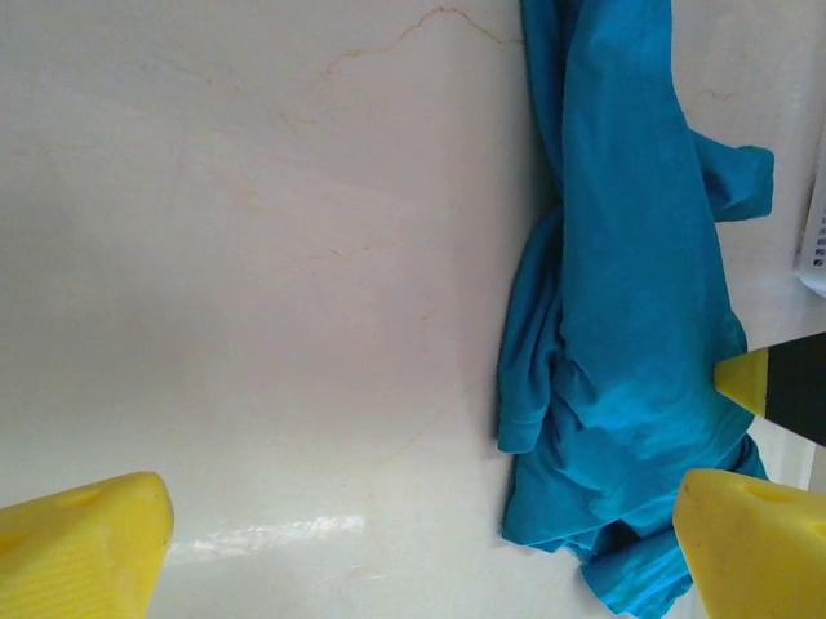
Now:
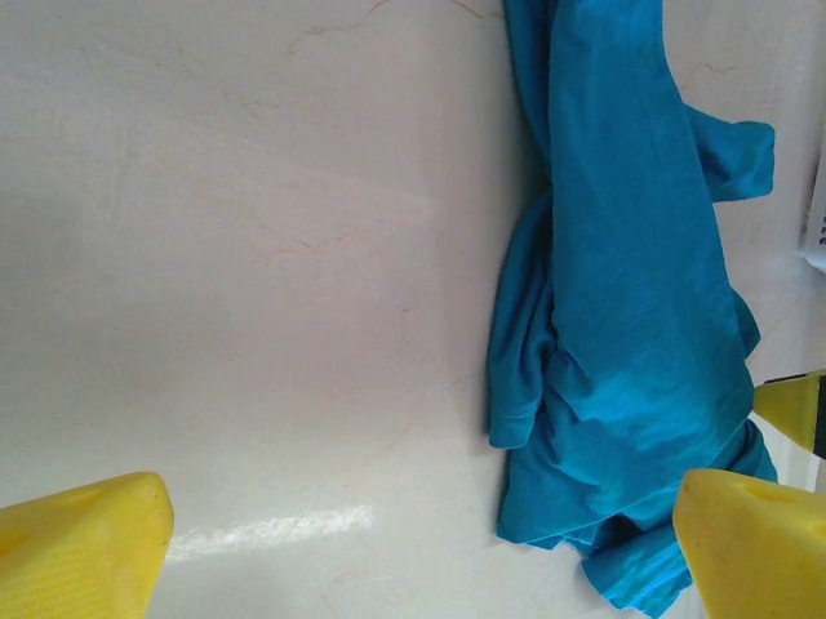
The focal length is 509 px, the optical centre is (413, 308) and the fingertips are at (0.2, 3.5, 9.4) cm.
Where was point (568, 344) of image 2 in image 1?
[575, 354]
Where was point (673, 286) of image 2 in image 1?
[677, 302]
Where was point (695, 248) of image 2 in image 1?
[697, 265]
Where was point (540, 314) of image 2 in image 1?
[549, 324]
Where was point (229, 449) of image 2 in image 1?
[250, 447]
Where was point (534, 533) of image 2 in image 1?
[538, 535]
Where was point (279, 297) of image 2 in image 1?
[307, 301]
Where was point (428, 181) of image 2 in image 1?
[449, 196]
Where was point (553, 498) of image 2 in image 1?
[557, 502]
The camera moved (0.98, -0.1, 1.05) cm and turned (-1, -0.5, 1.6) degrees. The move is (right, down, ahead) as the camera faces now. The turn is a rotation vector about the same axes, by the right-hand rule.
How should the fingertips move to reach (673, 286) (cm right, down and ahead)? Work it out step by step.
In image 1: (677, 302)
Lens distortion: small
Corrected for the turn = (677, 302) rotated by (1, 0.5, -1.6) degrees = (682, 286)
Disparity in x = 682 - 673 = 9 px, too small to triangulate
Estimated depth: about 23.7 cm
Right of the camera = (x - centre x) * depth / focal length = (673 - 413) * 23.7 / 509 = 12.1 cm
Down from the camera = (y - centre y) * depth / focal length = (286 - 308) * 23.7 / 509 = -1.0 cm
From the fingertips = (right, down, depth) - fingertips = (12.1, -1.0, 23.7) - (0.2, 3.5, 9.4) = (11.9, -4.5, 14.3) cm
Between the fingers? no
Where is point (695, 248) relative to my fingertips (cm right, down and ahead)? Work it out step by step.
In image 1: (697, 265)
Lens distortion: small
Corrected for the turn = (697, 265) rotated by (1, 0.5, -1.6) degrees = (702, 248)
Disparity in x = 702 - 695 = 7 px, too small to triangulate
Estimated depth: about 24.3 cm
Right of the camera = (x - centre x) * depth / focal length = (695 - 413) * 24.3 / 509 = 13.5 cm
Down from the camera = (y - centre y) * depth / focal length = (248 - 308) * 24.3 / 509 = -2.9 cm
From the fingertips = (right, down, depth) - fingertips = (13.5, -2.9, 24.3) - (0.2, 3.5, 9.4) = (13.3, -6.4, 14.9) cm
Between the fingers? no
